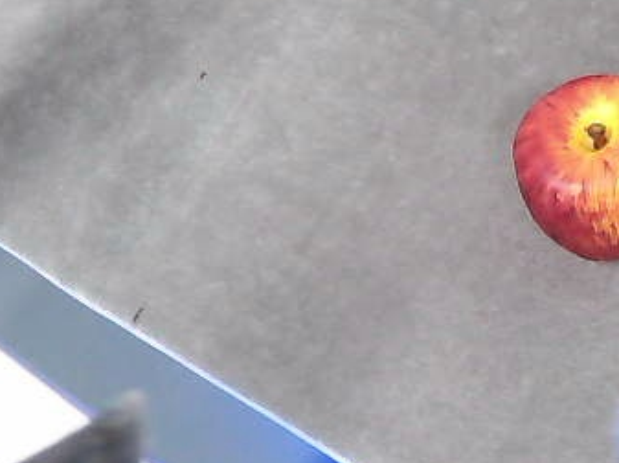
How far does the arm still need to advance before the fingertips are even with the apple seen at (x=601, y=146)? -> About 208 millimeters along the axis.
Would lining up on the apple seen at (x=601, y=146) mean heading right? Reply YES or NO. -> YES.
